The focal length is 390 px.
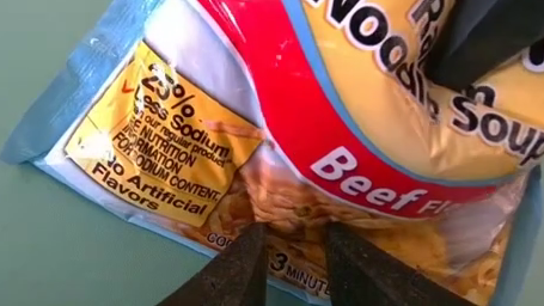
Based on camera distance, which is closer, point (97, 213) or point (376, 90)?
point (376, 90)

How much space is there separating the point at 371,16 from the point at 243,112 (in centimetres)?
3.1

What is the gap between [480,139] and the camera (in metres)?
0.080

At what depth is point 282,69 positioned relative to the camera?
72 millimetres

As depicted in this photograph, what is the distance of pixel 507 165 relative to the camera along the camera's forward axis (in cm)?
8.2

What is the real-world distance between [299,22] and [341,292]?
0.194 ft

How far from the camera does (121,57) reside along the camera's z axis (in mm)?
87

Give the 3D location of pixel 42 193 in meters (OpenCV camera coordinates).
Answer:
(-0.057, 0.010, 0.093)

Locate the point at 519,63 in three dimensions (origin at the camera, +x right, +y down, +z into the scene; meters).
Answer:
(0.050, -0.018, 0.080)

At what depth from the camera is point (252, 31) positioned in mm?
71

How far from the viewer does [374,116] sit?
7.3cm

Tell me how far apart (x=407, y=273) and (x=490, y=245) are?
4.7 cm

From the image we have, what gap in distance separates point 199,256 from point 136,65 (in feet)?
0.166

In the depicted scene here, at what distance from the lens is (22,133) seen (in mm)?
92

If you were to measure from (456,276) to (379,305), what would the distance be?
5.1 centimetres

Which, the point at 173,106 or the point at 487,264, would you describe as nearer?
the point at 173,106

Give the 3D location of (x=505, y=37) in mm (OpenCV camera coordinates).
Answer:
(41, -20, 70)

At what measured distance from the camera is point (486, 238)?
0.104m

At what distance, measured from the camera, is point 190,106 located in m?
0.083

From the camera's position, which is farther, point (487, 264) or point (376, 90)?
point (487, 264)

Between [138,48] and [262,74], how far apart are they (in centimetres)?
2.9
